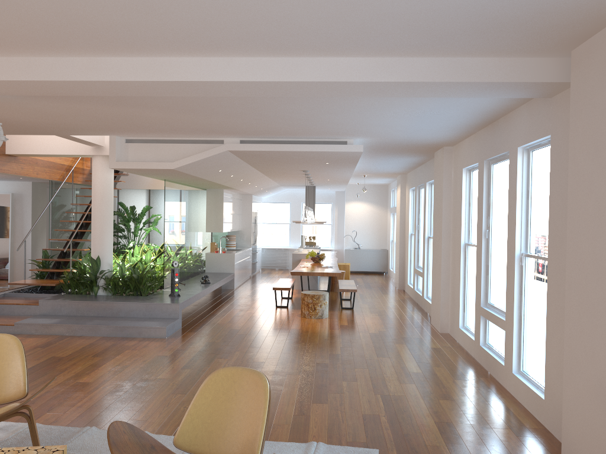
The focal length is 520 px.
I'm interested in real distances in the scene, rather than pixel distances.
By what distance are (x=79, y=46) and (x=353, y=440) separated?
3.43 metres

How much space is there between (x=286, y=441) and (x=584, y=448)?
6.46 feet

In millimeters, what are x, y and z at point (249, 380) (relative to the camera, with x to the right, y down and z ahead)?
(-311, 892, 3048)

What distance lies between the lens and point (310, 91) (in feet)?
13.4

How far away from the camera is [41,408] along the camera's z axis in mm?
4403

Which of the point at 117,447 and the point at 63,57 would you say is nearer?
the point at 117,447

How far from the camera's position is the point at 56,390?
4856mm

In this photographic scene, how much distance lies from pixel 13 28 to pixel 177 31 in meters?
1.02

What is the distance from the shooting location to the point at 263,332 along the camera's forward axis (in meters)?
7.46

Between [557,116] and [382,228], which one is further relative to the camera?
[382,228]

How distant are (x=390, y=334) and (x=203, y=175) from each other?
3.82 metres

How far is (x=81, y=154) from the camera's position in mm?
8253

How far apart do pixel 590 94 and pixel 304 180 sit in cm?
920

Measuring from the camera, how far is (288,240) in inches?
671

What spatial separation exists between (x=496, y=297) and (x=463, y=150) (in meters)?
2.17

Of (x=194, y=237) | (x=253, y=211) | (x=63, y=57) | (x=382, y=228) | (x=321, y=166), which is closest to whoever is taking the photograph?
(x=63, y=57)

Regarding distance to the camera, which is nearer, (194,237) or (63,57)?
(63,57)

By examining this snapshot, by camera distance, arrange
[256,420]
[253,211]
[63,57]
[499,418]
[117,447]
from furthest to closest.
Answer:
[253,211], [499,418], [63,57], [256,420], [117,447]

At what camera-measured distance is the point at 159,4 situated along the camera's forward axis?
289cm

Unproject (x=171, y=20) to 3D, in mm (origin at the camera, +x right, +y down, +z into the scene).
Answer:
(-784, -1232, 3125)

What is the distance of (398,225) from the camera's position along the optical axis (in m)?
12.5

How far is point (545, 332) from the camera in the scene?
4.41 meters

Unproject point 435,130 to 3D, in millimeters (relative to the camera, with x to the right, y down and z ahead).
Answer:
(1570, -1149, 6230)
